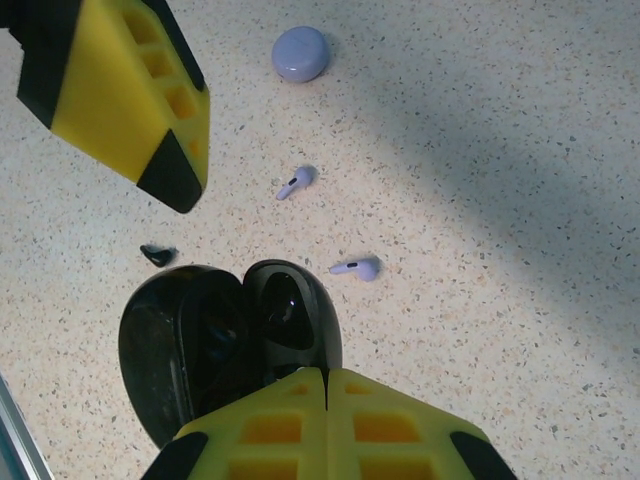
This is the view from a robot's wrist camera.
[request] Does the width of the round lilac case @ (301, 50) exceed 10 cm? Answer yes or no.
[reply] No
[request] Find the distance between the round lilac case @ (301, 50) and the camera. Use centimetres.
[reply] 32.3
